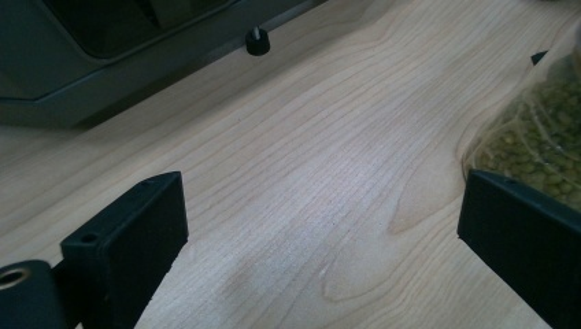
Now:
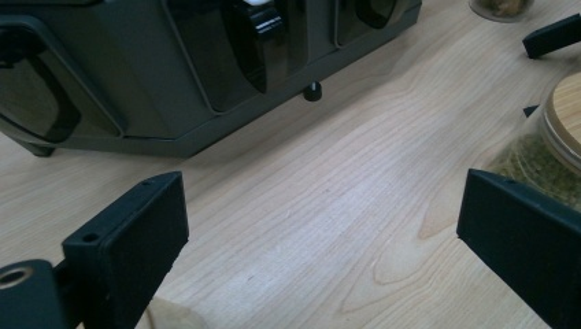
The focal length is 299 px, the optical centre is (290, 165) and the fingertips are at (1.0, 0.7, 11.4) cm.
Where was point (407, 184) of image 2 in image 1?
[376, 159]
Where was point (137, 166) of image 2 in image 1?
[10, 143]
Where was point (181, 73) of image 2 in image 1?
out of view
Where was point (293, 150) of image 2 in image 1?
[226, 117]
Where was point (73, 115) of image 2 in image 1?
out of view
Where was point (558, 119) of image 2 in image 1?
out of view
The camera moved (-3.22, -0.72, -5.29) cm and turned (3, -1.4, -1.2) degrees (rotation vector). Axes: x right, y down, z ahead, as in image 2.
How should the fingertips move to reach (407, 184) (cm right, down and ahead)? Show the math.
Same point in image 1: (376, 159)
Lens distortion: small
Without the rotation = (376, 159) rotated by (-3, 1.4, 1.2) degrees = (384, 177)
Disparity in x = 384 − 407 = -23 px
Pixels from centre = 384 − 290 = 94 px
Depth = (focal length × move right − pixels from centre × move ahead) / disparity = (299 × (-3.22) − 94 × (-5.29)) / (-23) = (-962.78 − (-497.26)) / (-23) = -465.52 / (-23) = 20.2 cm
Right of the camera = (x − centre x) × depth / focal length = (407 − 290) × 20.2 / 299 = 7.9 cm
Down from the camera = (y − centre y) × depth / focal length = (184 − 165) × 20.2 / 299 = 1.3 cm
From the fingertips = (right, down, depth) − fingertips = (7.9, 1.3, 20.2) − (1.0, 0.7, 11.4) = (6.9, 0.6, 8.8) cm
Is that point where the fingertips would close? no
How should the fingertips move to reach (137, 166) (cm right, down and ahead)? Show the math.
Same point in image 1: (10, 143)
Lens distortion: small
Without the rotation = (10, 143) rotated by (-3, 1.4, 1.2) degrees = (25, 153)
Disparity in x = 25 − 137 = -112 px
Pixels from centre = 25 − 290 = -265 px
Depth = (focal length × move right − pixels from centre × move ahead) / disparity = (299 × (-3.22) − (-265) × (-5.29)) / (-112) = (-962.78 − 1401.85) / (-112) = -2364.63 / (-112) = 21.1 cm
Right of the camera = (x − centre x) × depth / focal length = (137 − 290) × 21.1 / 299 = -10.8 cm
Down from the camera = (y − centre y) × depth / focal length = (166 − 165) × 21.1 / 299 = 0.1 cm
From the fingertips = (right, down, depth) − fingertips = (-10.8, 0.1, 21.1) − (1.0, 0.7, 11.4) = (-11.8, -0.6, 9.7) cm
Is that point where the fingertips would close? no
